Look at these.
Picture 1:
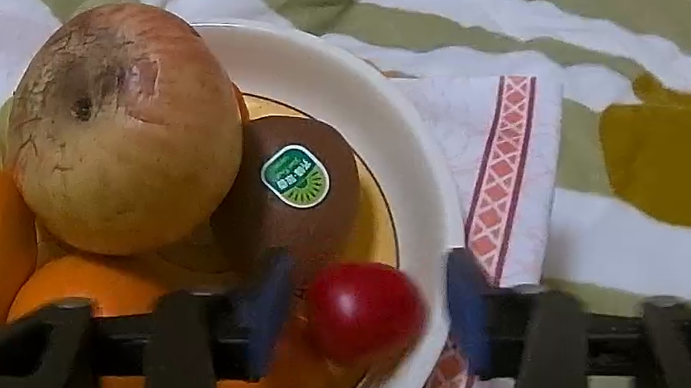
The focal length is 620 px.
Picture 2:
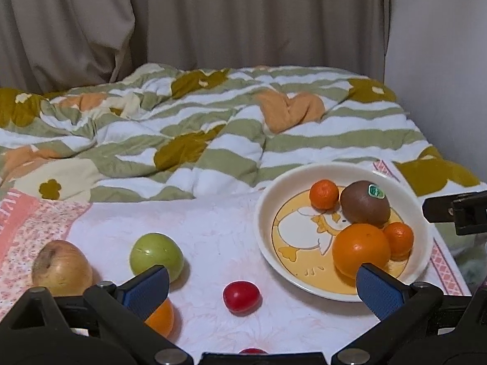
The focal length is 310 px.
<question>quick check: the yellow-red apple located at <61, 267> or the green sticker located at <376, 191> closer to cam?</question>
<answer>The yellow-red apple.</answer>
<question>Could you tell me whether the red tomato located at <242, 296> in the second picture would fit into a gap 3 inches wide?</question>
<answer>Yep.</answer>
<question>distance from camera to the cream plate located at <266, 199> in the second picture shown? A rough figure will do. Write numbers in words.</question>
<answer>Fourteen inches.</answer>
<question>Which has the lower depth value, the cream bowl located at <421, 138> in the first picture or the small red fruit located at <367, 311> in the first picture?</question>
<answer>The small red fruit.</answer>
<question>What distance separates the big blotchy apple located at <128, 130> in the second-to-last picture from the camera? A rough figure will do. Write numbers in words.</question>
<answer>Six inches.</answer>
